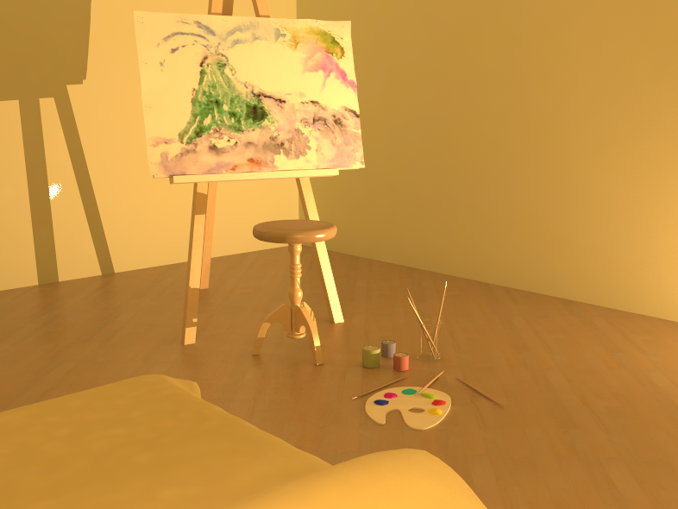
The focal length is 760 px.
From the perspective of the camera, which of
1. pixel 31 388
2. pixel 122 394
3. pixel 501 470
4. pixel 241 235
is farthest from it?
pixel 241 235

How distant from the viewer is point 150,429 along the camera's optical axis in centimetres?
147

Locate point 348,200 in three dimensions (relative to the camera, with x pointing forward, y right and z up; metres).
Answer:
(5.35, 0.07, 0.38)

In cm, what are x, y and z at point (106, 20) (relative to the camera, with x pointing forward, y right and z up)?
(456, -140, 141)

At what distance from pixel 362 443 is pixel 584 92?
2400mm

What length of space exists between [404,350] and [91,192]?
238 cm

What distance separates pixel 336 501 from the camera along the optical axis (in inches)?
43.2

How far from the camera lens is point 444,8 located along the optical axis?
4.51 m

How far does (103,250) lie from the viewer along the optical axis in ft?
15.6

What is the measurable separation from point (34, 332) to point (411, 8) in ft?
9.48

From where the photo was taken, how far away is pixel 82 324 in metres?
3.68

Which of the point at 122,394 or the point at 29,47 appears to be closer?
the point at 122,394

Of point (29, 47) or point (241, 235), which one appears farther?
point (241, 235)

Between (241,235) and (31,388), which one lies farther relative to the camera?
(241,235)

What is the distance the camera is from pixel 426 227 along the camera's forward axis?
4845 millimetres

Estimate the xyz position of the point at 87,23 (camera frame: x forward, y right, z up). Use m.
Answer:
(4.48, -1.49, 1.36)

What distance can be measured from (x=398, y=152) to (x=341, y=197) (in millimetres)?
645

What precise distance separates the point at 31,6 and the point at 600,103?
3134 mm

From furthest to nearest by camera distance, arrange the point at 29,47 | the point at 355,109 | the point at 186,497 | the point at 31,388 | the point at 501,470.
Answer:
the point at 29,47 > the point at 355,109 > the point at 31,388 > the point at 501,470 > the point at 186,497

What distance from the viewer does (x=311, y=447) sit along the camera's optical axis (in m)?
2.36

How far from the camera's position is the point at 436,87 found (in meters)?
4.64

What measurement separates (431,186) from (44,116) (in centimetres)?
234

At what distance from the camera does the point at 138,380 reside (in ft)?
5.62
